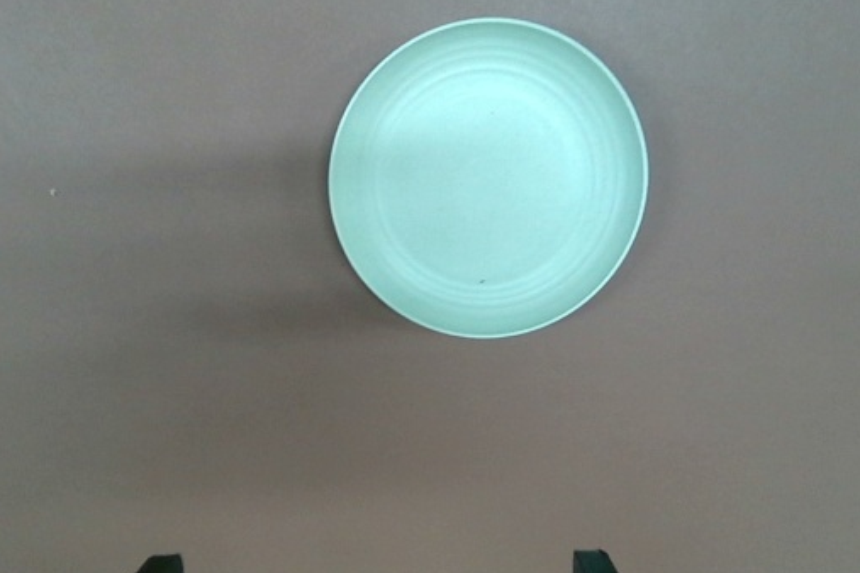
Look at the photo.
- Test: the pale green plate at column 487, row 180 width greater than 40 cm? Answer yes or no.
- no
